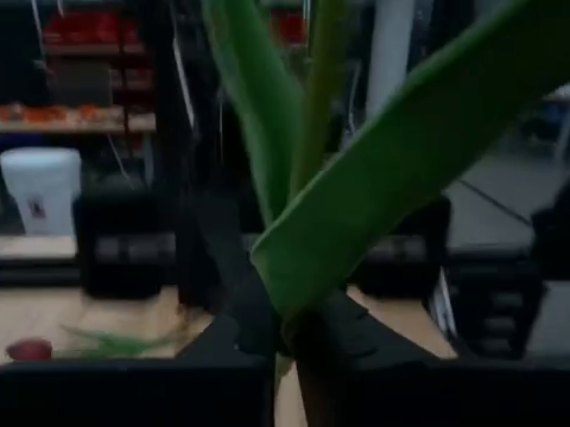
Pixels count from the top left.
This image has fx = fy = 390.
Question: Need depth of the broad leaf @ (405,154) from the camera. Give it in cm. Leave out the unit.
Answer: 6.4

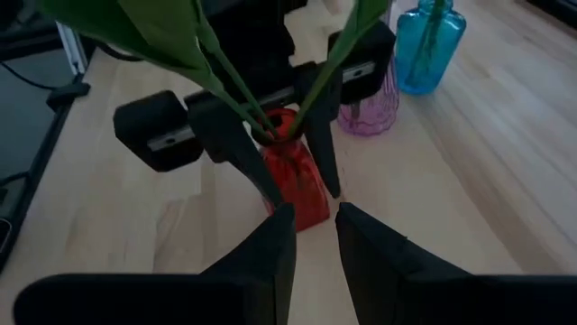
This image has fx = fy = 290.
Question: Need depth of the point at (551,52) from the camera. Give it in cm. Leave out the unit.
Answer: 37.4

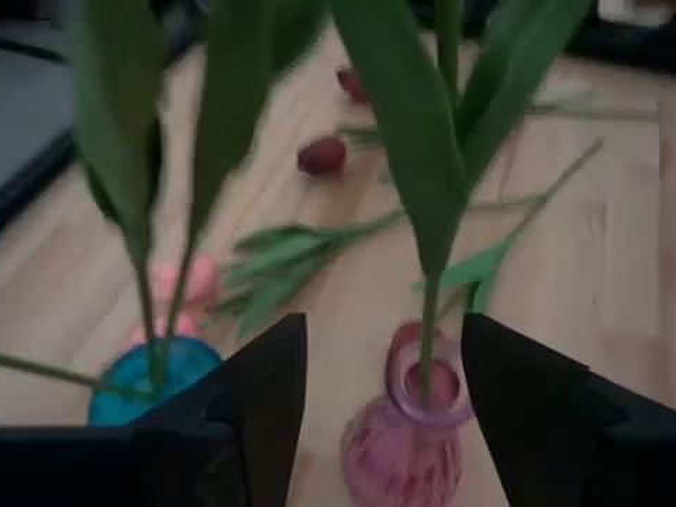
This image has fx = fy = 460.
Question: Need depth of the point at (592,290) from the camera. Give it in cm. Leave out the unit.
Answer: 34.4

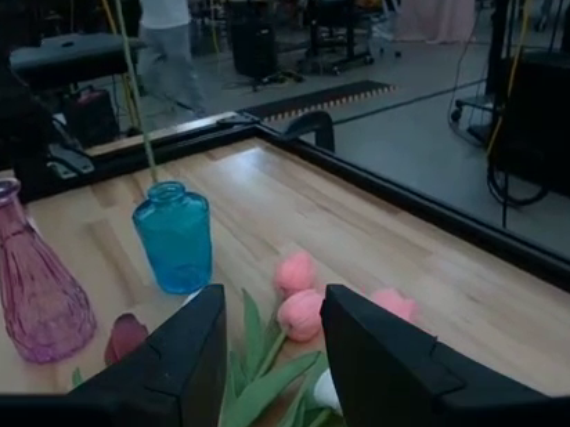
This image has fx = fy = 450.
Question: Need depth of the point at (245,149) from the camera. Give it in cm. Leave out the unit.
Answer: 73.4

